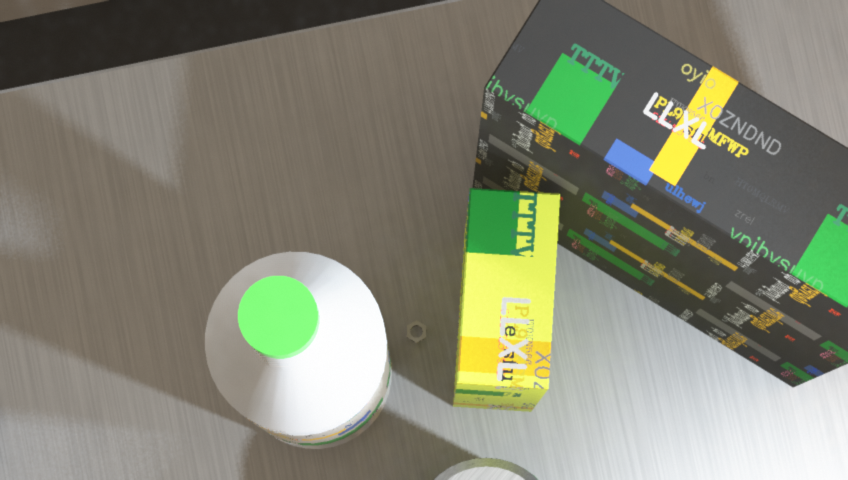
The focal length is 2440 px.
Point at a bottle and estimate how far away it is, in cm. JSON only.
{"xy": [300, 349], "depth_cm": 91.6}
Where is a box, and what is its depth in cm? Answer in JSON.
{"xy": [506, 299], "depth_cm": 103.7}
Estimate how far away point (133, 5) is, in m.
2.001
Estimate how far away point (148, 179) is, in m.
1.225
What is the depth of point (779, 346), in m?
1.115
